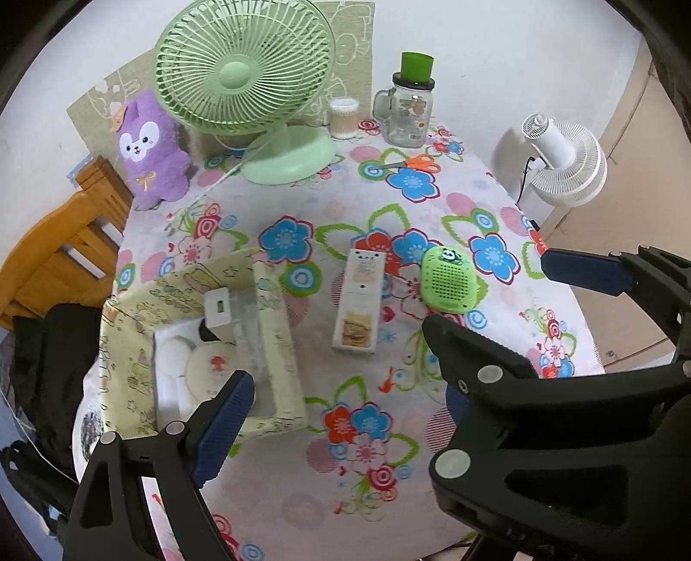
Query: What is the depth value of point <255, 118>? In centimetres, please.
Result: Roughly 25.5 cm.
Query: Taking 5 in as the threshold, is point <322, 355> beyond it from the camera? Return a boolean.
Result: True
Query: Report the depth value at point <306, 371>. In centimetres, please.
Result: Point <306, 371> sits about 27.5 cm away.
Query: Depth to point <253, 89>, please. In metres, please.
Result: Depth: 0.208 m.
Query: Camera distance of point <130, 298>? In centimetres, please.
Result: Roughly 20.9 cm.
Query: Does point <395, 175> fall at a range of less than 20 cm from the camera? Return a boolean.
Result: False
